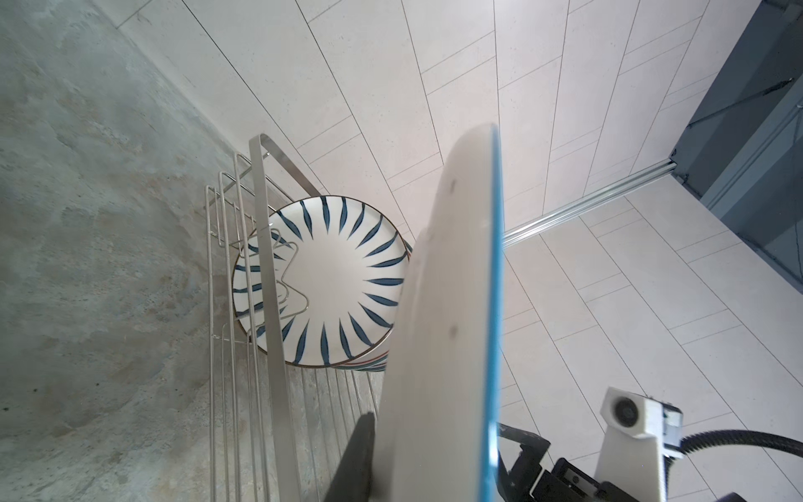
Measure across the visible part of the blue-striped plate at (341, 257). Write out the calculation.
True size: about 19.5 cm
Edge pixels: (334, 196), (352, 360)
Size in pixels = sqrt((352 - 334)^2 + (360 - 196)^2) = 165 px
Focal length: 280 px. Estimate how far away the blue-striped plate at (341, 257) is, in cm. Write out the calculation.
Depth = focal length * true size / size in pixels = 280 * 19.5 / 165 = 33.1 cm
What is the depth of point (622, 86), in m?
0.59
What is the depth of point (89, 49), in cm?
28.1
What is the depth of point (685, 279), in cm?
70.9
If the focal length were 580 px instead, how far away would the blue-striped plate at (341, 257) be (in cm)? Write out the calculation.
Depth = focal length * true size / size in pixels = 580 * 19.5 / 165 = 68.5 cm
